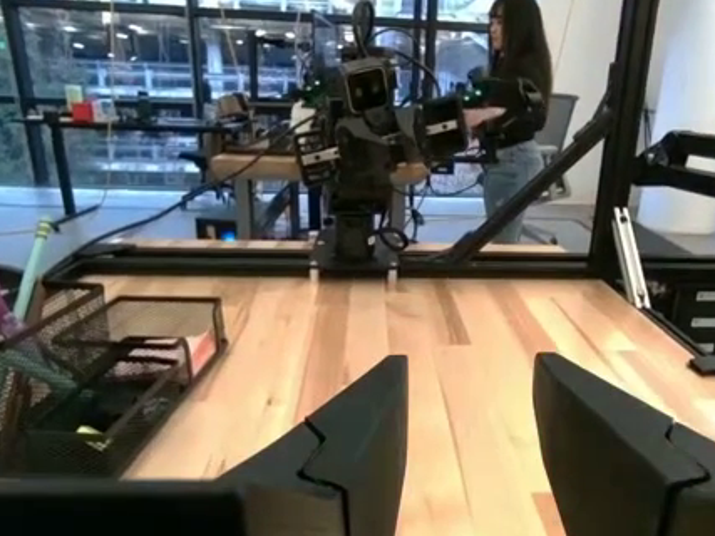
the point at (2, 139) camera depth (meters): 4.17
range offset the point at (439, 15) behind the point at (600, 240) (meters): 3.06
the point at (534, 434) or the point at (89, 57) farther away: point at (89, 57)
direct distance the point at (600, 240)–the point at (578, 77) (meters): 3.60
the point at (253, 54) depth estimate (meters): 3.84
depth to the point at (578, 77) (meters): 3.83
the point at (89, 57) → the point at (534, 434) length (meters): 4.35
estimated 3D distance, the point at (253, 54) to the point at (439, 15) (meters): 1.31
